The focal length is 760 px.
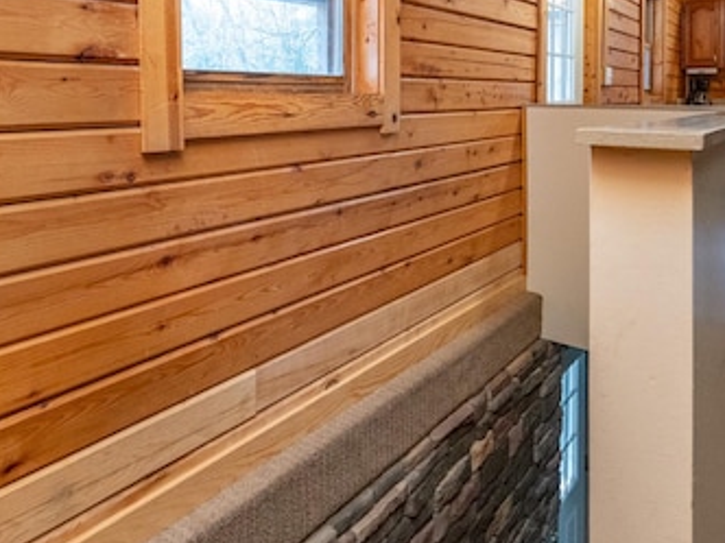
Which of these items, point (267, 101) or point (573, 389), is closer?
point (267, 101)

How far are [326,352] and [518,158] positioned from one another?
5.68 feet

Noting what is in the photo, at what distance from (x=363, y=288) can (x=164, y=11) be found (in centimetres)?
119

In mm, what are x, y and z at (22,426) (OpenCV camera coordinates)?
(-678, 308, 1509)

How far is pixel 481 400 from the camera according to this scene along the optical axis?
3124mm

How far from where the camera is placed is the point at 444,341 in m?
3.04

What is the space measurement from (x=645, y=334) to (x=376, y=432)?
120cm

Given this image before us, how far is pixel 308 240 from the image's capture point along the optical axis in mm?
2292

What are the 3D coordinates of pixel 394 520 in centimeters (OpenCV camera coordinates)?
(10, 81, 251)

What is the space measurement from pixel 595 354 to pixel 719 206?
1.45 ft

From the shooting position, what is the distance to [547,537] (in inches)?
161

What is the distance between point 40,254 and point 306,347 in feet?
3.17

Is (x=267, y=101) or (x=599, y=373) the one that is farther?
(x=267, y=101)

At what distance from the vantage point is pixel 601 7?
4.88 metres

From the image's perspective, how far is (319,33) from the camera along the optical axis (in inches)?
94.7

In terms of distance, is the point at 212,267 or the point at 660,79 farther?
the point at 660,79

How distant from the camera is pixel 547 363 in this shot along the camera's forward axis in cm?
375

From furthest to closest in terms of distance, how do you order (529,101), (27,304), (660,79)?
1. (660,79)
2. (529,101)
3. (27,304)

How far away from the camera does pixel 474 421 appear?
307cm

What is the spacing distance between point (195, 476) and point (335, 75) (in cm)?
131

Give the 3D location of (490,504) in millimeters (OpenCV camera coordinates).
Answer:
(550, 1004, 3339)

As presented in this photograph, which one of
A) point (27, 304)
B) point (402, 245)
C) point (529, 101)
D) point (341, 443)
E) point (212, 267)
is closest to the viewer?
point (27, 304)

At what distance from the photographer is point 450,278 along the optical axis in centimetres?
312
